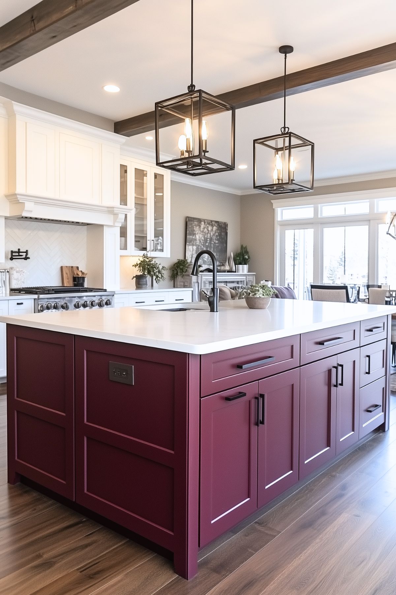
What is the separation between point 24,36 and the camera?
314 centimetres

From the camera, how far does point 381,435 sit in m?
3.27

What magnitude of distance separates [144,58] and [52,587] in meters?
3.64

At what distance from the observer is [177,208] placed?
7855mm

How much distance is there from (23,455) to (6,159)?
314cm

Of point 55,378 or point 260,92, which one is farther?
point 260,92

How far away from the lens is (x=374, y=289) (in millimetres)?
5789

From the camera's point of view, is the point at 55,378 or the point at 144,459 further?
the point at 55,378

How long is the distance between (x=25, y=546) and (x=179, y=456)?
31.3 inches

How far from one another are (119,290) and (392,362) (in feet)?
11.6

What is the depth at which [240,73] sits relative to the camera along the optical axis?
3992 mm

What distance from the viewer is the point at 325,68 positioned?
377cm

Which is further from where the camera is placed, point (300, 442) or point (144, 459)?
point (300, 442)

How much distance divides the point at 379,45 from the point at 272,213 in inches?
219

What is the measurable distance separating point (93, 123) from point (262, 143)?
277 cm

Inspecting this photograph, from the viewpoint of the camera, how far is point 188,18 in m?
3.12

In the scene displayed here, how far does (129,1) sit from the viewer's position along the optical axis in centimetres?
262

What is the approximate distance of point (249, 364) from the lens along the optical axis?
1908 mm

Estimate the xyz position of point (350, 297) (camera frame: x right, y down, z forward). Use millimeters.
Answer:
(2368, 5, 7070)

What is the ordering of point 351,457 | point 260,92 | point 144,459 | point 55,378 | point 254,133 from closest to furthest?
point 144,459
point 55,378
point 351,457
point 260,92
point 254,133

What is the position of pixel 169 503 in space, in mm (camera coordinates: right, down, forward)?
(-108, 781, 1725)

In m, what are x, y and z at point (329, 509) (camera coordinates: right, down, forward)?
(0.64, 1.03, 2.21)

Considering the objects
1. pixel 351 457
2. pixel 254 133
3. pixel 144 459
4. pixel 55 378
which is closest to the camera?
pixel 144 459
